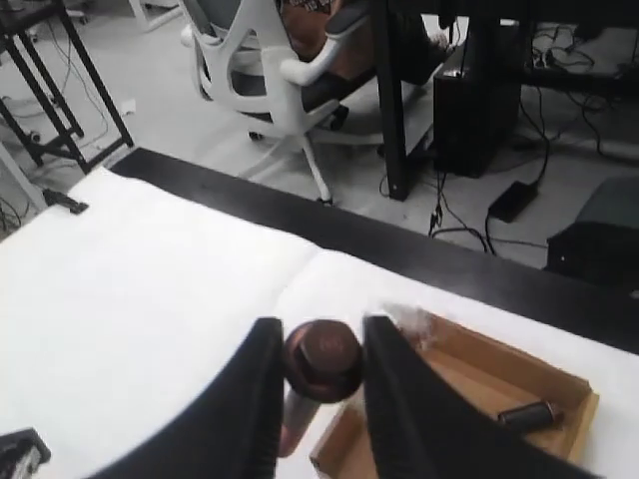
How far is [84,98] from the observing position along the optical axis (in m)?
2.627

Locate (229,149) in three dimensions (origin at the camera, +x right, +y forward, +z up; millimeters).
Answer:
(-389, 2107, 295)

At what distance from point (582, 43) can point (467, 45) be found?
0.872m

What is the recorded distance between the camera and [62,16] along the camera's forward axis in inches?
75.40

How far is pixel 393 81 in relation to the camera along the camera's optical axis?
54.22 inches

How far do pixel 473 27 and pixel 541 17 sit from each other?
2.423ft

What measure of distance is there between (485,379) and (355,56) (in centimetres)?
115.8

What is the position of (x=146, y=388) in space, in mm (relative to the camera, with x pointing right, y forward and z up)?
(-165, 469, -162)

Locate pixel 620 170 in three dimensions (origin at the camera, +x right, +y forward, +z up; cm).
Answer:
(97.0, 159.2, 15.4)

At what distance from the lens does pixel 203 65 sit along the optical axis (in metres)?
1.546

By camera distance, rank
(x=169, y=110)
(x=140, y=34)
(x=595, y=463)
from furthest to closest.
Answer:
(x=140, y=34)
(x=169, y=110)
(x=595, y=463)

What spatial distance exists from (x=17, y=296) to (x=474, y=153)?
1.412 meters

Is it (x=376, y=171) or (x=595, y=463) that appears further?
(x=376, y=171)

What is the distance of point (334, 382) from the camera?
109 millimetres

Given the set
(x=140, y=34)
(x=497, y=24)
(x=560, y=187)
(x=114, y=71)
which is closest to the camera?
(x=560, y=187)

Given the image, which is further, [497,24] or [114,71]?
[114,71]

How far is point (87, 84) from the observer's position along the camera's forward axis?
8.900 ft

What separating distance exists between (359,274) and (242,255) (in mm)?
146

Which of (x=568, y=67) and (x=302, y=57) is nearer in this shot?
(x=302, y=57)

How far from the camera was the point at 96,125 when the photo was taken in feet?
7.867

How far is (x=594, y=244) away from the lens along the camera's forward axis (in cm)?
89.0

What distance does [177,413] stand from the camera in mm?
444

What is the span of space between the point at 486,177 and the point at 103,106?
1.928 m
